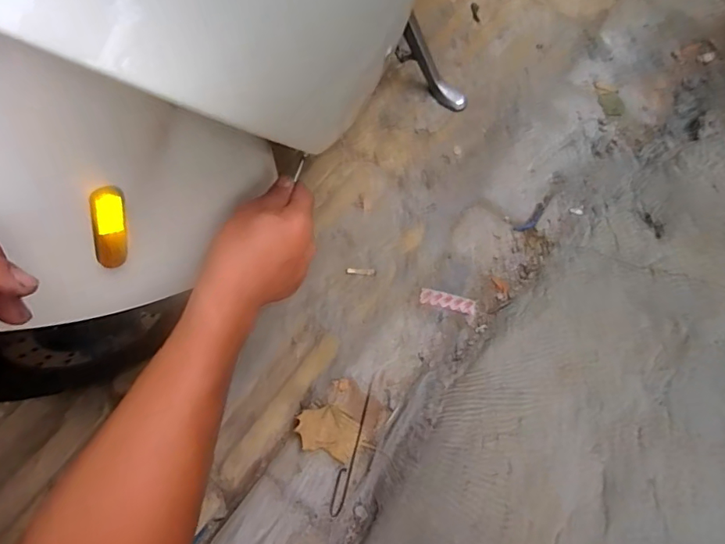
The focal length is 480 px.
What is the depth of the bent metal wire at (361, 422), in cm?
61.4
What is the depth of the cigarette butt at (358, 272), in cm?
70.3
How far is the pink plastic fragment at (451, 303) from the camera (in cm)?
69.2
